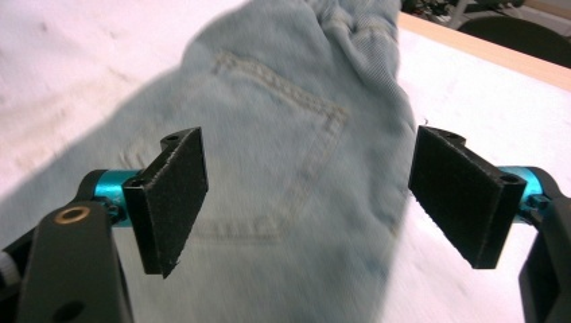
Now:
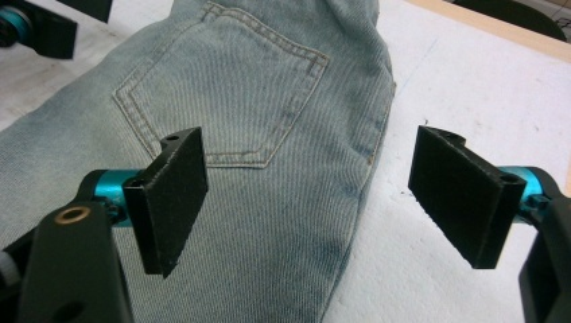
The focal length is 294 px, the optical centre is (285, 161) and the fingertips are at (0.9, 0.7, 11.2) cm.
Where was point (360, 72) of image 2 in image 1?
[380, 129]
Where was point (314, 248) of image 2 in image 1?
out of view
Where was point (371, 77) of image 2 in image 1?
[392, 135]
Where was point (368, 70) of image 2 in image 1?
[389, 127]
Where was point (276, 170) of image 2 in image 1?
[292, 239]
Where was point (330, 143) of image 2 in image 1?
[350, 209]
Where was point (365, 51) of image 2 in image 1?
[385, 107]
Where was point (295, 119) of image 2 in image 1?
[313, 181]
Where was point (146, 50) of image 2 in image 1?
[156, 105]
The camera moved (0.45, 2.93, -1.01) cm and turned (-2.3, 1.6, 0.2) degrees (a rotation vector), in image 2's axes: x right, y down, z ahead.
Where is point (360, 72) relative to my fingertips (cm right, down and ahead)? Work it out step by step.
In image 1: (380, 129)
Lens distortion: small
With the camera's turn undone = (380, 129) rotated by (2.3, -1.6, -0.2) degrees = (371, 117)
Shift in y = 117 - 72 = 45 px
Pixels from centre = 117 - 161 = -44 px
Depth = (focal length · move down - pixels from centre · move ahead) / shift = (294 · 2.93 - (-44) · (-1.01)) / 45 = (861.42 - 44.44) / 45 = 816.98 / 45 = 18.2 cm
Right of the camera = (x - centre x) · depth / focal length = (360 - 285) · 18.2 / 294 = 4.6 cm
Down from the camera = (y - centre y) · depth / focal length = (72 - 161) · 18.2 / 294 = -5.5 cm
From the fingertips = (right, down, depth) - fingertips = (4.6, -5.5, 18.2) - (0.9, 0.7, 11.2) = (3.7, -6.2, 7.0) cm
Would closing now pinch that exact spot? no
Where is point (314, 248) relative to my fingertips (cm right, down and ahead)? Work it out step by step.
In image 1: out of view, so can't triangulate
Depth by eye ≈ 14.3 cm
Right of the camera = (x - centre x) · depth / focal length = (314 - 285) · 14.3 / 294 = 1.4 cm
Down from the camera = (y - centre y) · depth / focal length = (248 - 161) · 14.3 / 294 = 4.2 cm
From the fingertips = (right, down, depth) - fingertips = (1.4, 4.2, 14.3) - (0.9, 0.7, 11.2) = (0.5, 3.5, 3.1) cm
Would closing now pinch that exact spot? no
